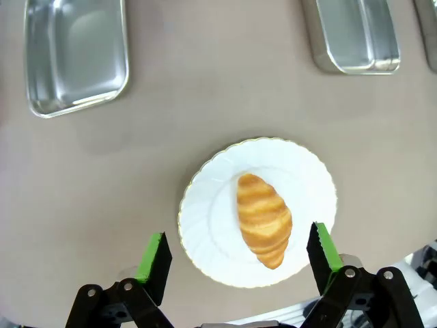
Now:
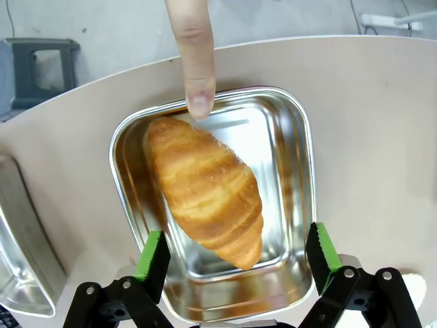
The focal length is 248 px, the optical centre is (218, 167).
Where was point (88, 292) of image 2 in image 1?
on the gripper
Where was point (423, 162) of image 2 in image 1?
[270, 20]
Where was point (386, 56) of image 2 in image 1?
out of view
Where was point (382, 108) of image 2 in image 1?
out of view
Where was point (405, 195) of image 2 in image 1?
[252, 45]
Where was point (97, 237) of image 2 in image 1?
[12, 78]
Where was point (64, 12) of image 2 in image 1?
out of view
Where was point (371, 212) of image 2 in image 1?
[212, 53]
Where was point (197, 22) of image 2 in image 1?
out of view
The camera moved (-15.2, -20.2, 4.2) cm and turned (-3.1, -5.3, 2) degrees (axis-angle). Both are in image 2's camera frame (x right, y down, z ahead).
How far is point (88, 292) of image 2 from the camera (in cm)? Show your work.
Match in image 1: it moves with the camera, so can't triangulate
Depth by eye ≈ 8.6 cm
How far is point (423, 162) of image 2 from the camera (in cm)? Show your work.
Match in image 1: (270, 20)
Lens distortion: too large to triangulate
Depth by eye ≈ 21.7 cm
